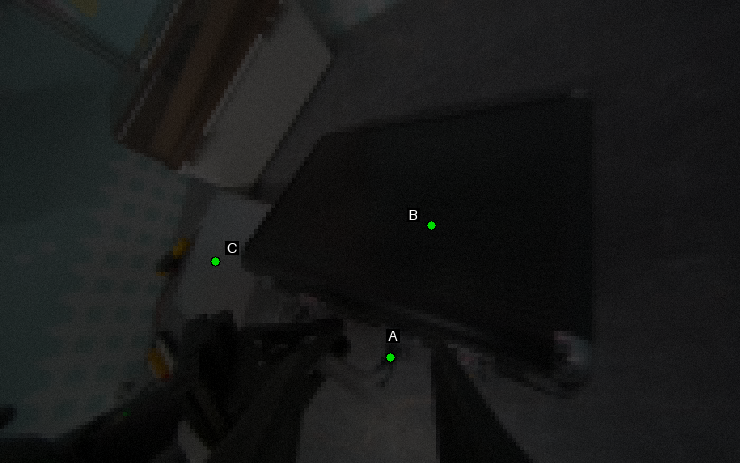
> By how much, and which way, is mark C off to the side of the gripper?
I'd say 0.248 metres to the left.
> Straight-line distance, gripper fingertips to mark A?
0.087 metres, roughly.
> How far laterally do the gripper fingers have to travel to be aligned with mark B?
0.050 metres to the right, approximately.
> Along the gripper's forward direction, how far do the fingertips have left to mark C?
That'd be 0.292 metres.
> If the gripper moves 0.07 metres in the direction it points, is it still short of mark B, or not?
yes
